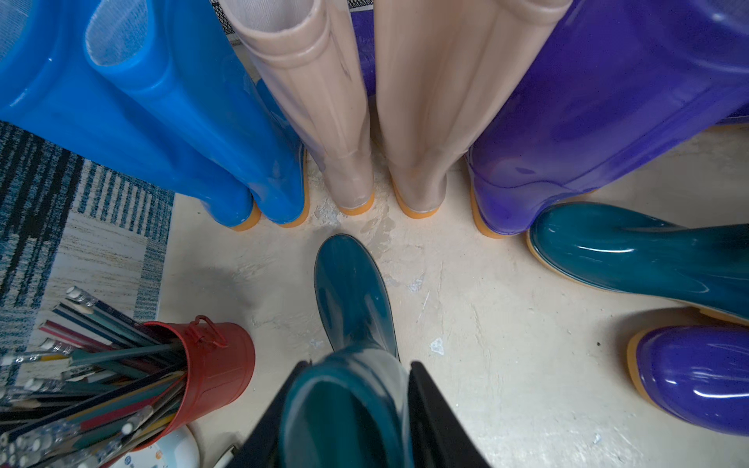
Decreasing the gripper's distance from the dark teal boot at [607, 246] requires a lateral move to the right.
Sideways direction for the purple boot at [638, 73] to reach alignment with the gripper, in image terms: left.
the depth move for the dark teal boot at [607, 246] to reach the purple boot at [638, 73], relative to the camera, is closer
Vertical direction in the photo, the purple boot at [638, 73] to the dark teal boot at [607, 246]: down.
